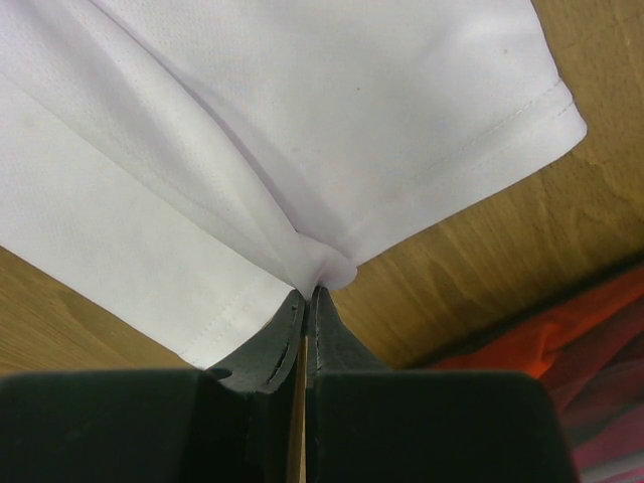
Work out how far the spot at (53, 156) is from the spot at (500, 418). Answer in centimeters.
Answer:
around 16.9 centimeters
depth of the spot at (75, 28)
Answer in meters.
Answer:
around 0.121 meters
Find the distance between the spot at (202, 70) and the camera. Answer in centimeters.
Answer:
around 13.1 centimeters
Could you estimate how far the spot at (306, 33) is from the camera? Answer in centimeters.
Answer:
around 12.6 centimeters
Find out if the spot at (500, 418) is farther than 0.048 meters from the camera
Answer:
no
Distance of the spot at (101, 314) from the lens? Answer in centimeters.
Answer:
around 18.7 centimeters
